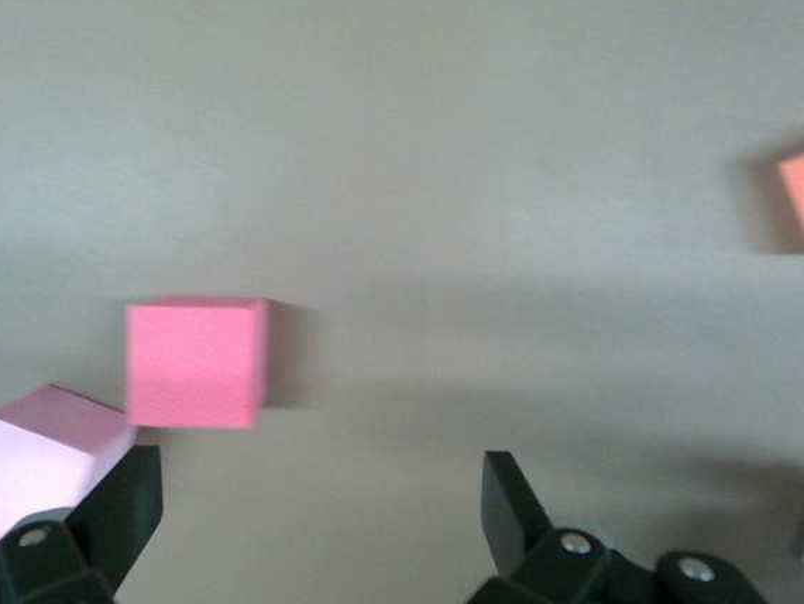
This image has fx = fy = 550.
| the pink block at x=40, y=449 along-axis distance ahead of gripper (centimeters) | 10.2 |
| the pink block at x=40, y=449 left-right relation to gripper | left |
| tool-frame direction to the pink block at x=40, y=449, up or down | down |
